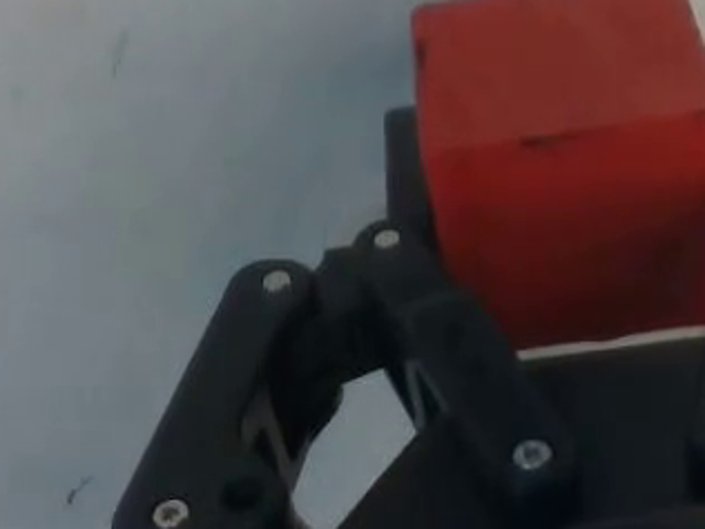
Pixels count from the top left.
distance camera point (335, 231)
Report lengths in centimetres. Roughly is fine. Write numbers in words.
thirty-eight centimetres

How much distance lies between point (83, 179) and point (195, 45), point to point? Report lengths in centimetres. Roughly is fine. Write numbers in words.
five centimetres

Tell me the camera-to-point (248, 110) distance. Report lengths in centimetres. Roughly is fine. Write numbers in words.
thirty-five centimetres

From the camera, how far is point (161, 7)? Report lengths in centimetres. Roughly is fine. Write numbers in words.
thirty-three centimetres

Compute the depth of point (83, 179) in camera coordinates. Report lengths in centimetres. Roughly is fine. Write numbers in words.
thirty-seven centimetres

